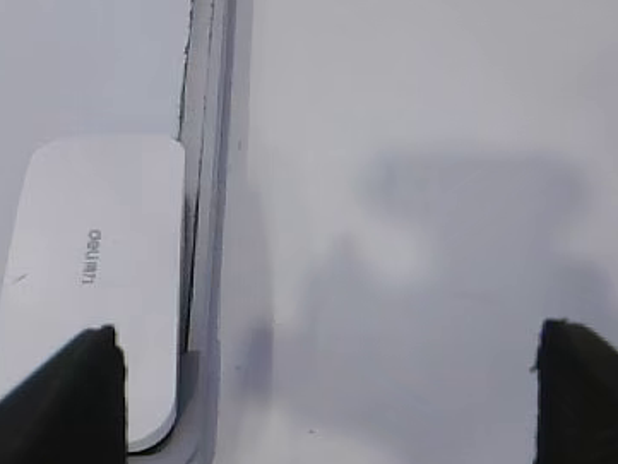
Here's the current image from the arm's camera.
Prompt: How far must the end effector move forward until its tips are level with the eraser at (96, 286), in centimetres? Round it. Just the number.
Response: 16

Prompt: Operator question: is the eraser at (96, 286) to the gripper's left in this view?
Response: yes

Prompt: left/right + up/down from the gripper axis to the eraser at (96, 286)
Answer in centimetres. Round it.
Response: left: 8 / down: 8

